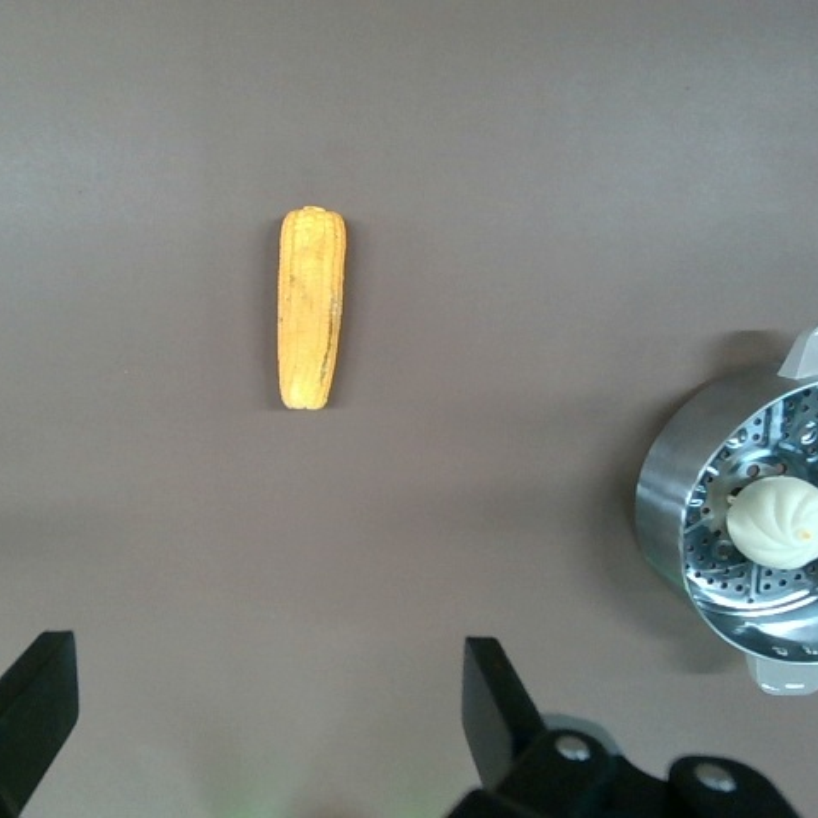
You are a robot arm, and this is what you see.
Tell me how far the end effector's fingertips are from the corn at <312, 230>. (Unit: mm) The distance separating the corn at <312, 230> from the fingertips is 376 mm.
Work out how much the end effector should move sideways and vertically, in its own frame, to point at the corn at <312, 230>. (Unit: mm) The sideways and vertical offset from the gripper's axis to the corn at <312, 230> is 9 mm to the right and 155 mm up.
